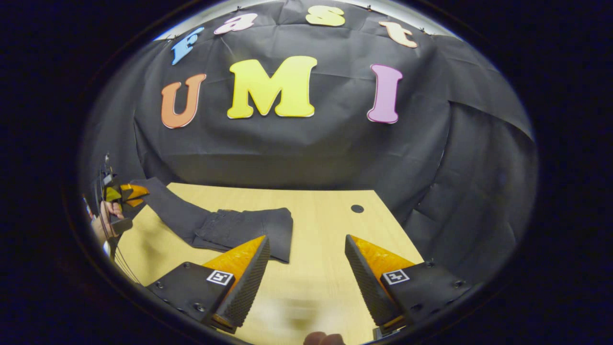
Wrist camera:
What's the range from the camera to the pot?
Not found

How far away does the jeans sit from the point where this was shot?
Approximately 43.0 cm

